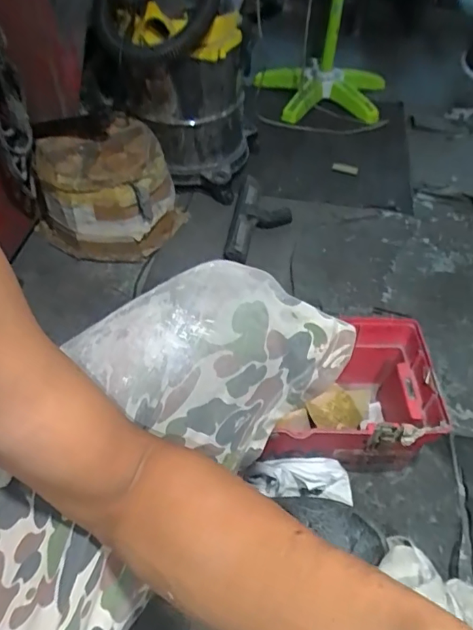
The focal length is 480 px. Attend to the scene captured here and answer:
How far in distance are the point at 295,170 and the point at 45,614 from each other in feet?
4.193

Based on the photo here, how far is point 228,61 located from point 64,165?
1.464 feet

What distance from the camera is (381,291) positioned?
1075 millimetres

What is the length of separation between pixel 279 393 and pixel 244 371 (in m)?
0.055

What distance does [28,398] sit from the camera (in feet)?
0.836

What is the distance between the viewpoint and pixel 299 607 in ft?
0.726

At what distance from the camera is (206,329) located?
331 millimetres

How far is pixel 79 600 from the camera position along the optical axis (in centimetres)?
33.0

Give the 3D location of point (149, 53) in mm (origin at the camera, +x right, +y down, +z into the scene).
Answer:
(-183, -547, 1011)

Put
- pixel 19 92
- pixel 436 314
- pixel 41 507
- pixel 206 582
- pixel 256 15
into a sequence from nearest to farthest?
1. pixel 206 582
2. pixel 41 507
3. pixel 19 92
4. pixel 436 314
5. pixel 256 15

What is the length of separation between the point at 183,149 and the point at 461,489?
971 millimetres

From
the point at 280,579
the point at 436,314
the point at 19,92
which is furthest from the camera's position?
the point at 436,314

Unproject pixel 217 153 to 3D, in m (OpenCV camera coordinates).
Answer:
(-0.052, -0.455, 1.356)

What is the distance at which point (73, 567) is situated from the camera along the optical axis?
33.7 centimetres

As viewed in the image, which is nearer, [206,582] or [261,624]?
[261,624]

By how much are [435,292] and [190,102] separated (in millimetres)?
792

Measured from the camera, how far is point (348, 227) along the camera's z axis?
117.1 centimetres

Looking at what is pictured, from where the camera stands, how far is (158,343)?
33.9 centimetres

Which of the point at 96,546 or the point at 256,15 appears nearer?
the point at 96,546

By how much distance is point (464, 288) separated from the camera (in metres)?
1.081

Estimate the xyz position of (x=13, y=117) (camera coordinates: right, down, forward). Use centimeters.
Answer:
(-43.2, -38.4, 93.9)

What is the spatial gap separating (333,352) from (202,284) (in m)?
0.110

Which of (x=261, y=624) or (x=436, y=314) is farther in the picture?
(x=436, y=314)
